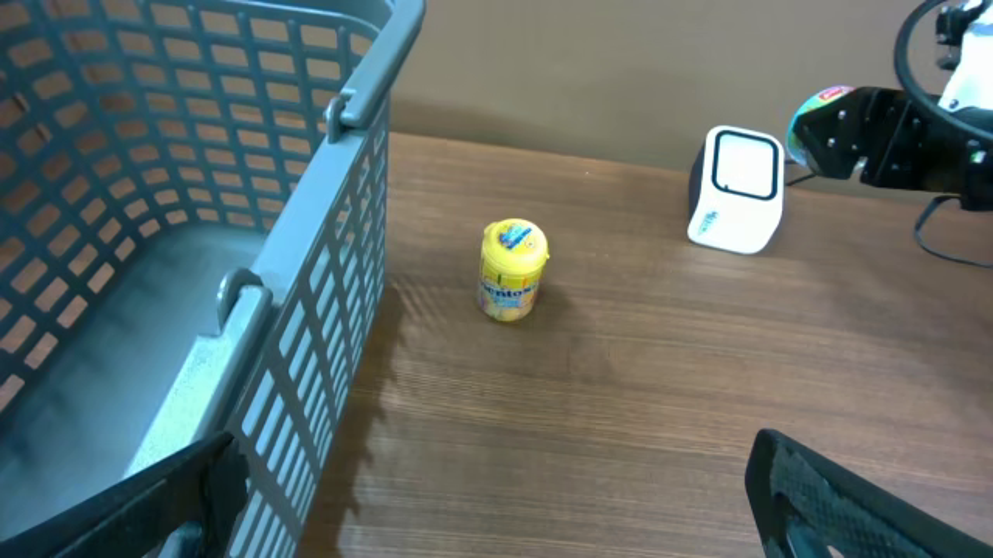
A grasp on the can at pixel (515, 242) requires a jaw opening of about 5.2 cm.
